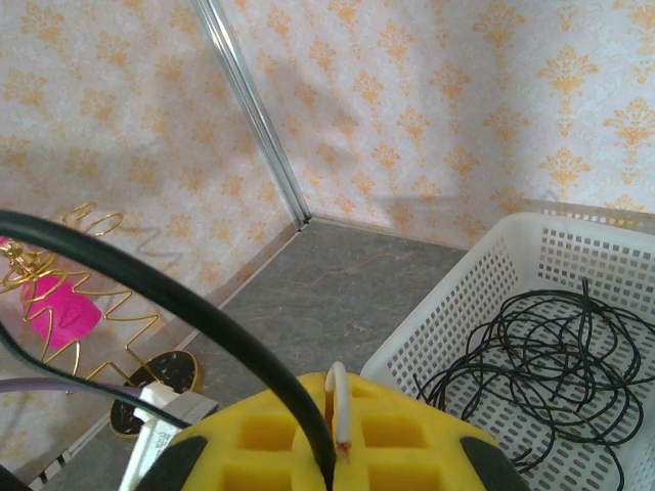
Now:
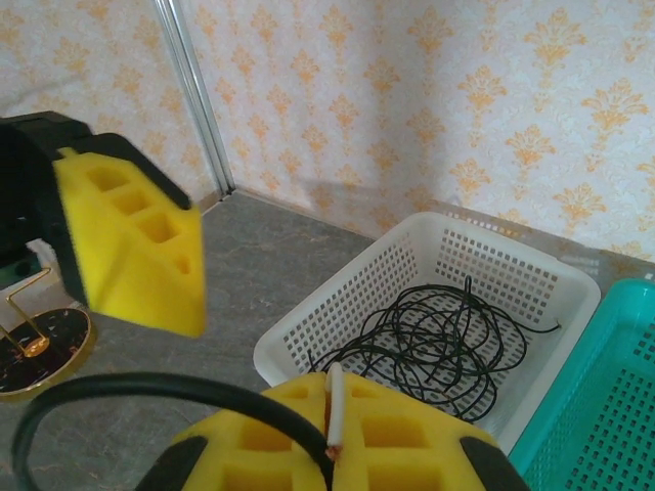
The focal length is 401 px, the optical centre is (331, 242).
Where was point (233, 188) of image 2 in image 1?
[310, 217]
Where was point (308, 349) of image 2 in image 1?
[413, 373]
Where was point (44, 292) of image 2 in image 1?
[153, 337]
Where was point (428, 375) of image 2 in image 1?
[552, 393]
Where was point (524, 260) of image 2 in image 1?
[648, 251]
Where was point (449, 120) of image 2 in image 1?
[532, 111]
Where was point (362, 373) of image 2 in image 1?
[475, 395]
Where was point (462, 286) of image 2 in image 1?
[573, 289]
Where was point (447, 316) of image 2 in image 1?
[562, 324]
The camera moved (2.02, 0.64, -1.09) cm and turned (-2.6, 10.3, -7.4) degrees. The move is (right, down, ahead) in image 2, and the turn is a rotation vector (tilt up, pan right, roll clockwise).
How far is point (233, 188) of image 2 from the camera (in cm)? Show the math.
Match in image 1: (310, 217)
Lens distortion: small
With the camera's turn undone = (310, 217) rotated by (2.6, -10.3, 7.4) degrees = (241, 190)
Shift in x = 241 - 233 = 8 px, too small to triangulate
Depth: about 96.5 cm
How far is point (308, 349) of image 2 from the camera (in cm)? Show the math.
Match in image 1: (413, 373)
Lens distortion: small
With the camera's turn undone = (413, 373) rotated by (2.6, -10.3, 7.4) degrees = (324, 356)
Shift in x = 324 - 308 = 16 px
Pixels from centre = 324 - 331 = -7 px
Depth = (focal length * move right - pixels from centre * move ahead) / shift = (401 * 2.02 - (-7) * (-1.09)) / 16 = (810.02 - 7.63) / 16 = 802.39 / 16 = 50.1 cm
